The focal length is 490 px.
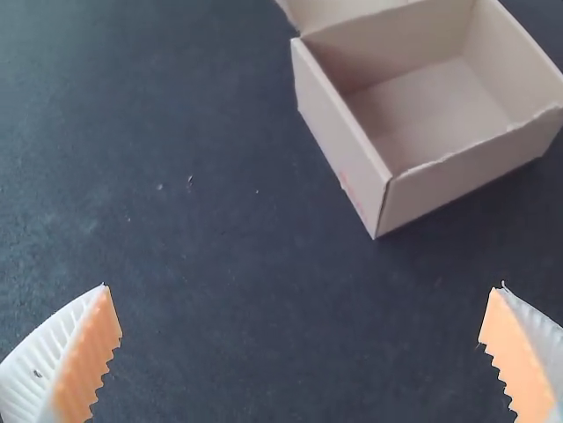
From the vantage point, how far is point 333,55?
341mm

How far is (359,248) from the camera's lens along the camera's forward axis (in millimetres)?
347

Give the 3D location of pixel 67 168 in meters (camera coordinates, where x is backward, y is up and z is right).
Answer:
(-0.384, 0.046, -0.210)

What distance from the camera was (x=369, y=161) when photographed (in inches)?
10.98

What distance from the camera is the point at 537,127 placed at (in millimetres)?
298

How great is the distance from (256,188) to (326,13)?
14.2cm

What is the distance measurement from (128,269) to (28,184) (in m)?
0.144

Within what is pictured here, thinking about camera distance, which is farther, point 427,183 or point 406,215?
point 406,215

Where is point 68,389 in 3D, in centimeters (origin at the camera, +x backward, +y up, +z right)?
(-9.0, -3.8, -5.2)

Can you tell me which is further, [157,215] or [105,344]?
[157,215]

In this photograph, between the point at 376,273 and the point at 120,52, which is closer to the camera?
the point at 376,273

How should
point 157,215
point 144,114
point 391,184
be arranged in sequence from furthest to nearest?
point 144,114
point 157,215
point 391,184

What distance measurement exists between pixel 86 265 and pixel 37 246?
0.190 feet

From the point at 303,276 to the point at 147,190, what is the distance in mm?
143

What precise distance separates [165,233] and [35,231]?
0.421ft

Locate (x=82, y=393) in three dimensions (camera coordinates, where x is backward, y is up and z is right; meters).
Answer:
(-0.097, -0.041, -0.053)

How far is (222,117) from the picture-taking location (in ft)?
1.294

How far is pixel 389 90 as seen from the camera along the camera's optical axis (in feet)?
1.302

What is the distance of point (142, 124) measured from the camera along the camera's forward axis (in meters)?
0.396

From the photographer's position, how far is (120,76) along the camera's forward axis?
1.380 feet

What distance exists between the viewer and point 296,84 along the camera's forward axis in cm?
35.8

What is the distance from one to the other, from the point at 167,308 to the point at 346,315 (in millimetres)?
127

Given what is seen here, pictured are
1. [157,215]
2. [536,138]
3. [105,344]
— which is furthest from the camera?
[157,215]
